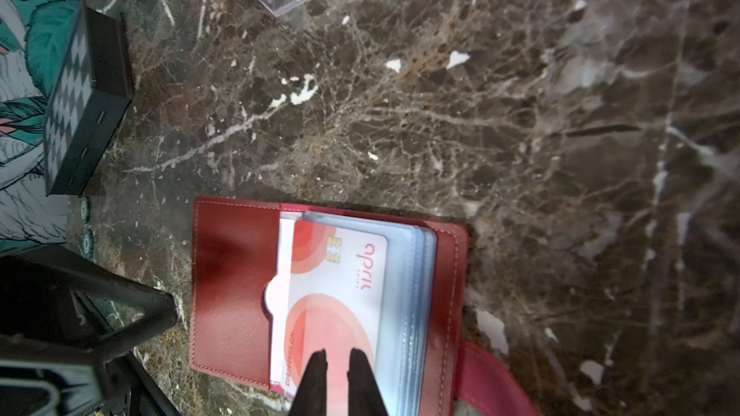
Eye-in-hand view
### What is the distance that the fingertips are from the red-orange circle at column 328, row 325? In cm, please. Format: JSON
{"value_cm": 4.4}

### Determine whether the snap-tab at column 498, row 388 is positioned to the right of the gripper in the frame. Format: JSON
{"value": true}

